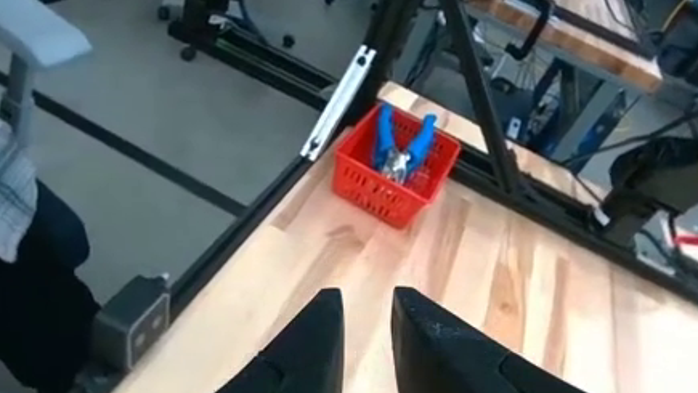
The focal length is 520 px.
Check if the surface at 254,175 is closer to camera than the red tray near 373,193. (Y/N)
N.
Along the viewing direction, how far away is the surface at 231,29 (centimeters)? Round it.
About 73cm.
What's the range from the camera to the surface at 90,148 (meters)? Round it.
About 1.74m.
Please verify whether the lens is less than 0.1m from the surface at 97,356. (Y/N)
N.
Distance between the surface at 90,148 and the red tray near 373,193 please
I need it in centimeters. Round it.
About 150cm.
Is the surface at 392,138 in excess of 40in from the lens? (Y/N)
N.
